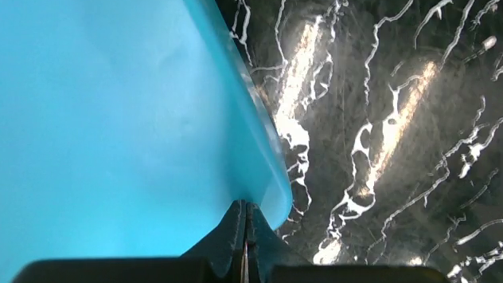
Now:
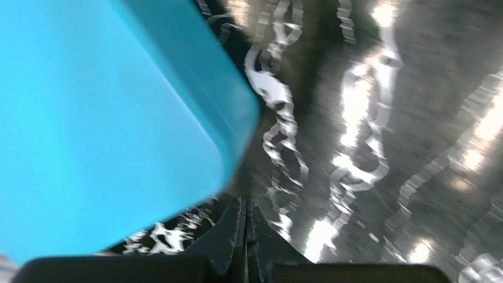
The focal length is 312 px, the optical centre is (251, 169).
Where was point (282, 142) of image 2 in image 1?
[297, 179]
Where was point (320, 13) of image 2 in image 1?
[347, 78]
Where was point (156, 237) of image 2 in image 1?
hidden
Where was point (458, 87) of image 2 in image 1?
[438, 146]
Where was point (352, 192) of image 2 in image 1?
[346, 222]
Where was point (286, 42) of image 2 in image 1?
[315, 97]
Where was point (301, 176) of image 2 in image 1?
[306, 207]
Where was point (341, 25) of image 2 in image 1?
[365, 91]
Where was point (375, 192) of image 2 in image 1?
[364, 222]
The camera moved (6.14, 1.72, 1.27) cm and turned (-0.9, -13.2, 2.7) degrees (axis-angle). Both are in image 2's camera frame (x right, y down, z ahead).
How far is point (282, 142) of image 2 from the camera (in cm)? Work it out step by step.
Same point in image 1: (297, 179)
Lens distortion: small
Corrected for the turn = (297, 179) rotated by (0.9, 13.2, -2.7) degrees = (375, 170)
Shift in x = 375 - 282 = 93 px
Pixels from centre = 375 - 251 = 124 px
Depth = (focal length * move right - pixels from centre * move ahead) / shift = (312 * 6.14 - 124 * 1.27) / 93 = (1915.68 - 157.48) / 93 = 1758.2 / 93 = 18.9 cm
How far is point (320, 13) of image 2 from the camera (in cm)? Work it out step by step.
Same point in image 1: (347, 78)
Lens distortion: small
Corrected for the turn = (347, 78) rotated by (0.9, 13.2, -2.7) degrees = (429, 56)
Shift in x = 429 - 320 = 109 px
Pixels from centre = 429 - 251 = 178 px
Depth = (focal length * move right - pixels from centre * move ahead) / shift = (312 * 6.14 - 178 * 1.27) / 109 = (1915.68 - 226.06) / 109 = 1689.62 / 109 = 15.5 cm
